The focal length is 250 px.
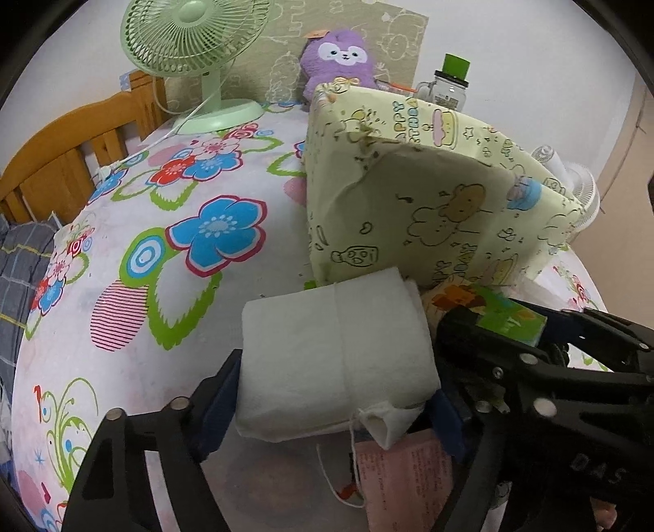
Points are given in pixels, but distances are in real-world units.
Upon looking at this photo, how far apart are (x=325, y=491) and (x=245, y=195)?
0.230 meters

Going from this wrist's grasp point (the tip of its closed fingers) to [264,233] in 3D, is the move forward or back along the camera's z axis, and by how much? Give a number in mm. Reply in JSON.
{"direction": "forward", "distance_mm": 53}

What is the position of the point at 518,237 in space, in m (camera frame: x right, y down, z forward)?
(0.117, -0.030, 0.122)

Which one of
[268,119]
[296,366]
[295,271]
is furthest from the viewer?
[268,119]

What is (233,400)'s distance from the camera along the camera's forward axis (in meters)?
0.086

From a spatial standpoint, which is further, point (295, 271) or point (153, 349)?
point (295, 271)

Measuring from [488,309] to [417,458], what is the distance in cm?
8.2

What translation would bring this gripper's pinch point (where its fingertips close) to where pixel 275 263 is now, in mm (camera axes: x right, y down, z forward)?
(-36, -50, 37)

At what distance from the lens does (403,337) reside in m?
0.091

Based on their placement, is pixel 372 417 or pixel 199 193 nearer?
pixel 372 417

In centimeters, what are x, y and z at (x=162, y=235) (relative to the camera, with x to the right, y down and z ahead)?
(-13.9, -4.2, 17.2)

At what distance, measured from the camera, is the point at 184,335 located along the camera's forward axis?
0.129m

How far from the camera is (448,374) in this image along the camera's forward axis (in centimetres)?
8.7

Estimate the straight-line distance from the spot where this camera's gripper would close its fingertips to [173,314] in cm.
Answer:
10.0

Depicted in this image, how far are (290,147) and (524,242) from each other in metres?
0.277

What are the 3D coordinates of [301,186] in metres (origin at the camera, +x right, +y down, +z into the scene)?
(-0.027, -0.094, 0.225)

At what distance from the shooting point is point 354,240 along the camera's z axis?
0.113 m

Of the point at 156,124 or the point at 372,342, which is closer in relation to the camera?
the point at 372,342

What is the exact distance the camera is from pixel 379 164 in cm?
8.0

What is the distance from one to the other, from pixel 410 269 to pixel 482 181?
0.065m

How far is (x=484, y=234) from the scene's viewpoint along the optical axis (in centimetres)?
11.8

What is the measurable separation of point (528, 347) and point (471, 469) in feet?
0.176

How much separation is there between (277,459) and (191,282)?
0.397 feet

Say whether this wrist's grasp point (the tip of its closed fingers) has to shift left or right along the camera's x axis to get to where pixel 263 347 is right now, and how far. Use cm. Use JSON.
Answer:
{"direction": "left", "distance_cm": 2.7}

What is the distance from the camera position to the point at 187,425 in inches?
2.41

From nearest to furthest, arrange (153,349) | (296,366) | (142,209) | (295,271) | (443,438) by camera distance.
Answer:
(443,438)
(296,366)
(153,349)
(295,271)
(142,209)

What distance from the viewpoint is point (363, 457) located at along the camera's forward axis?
85 millimetres
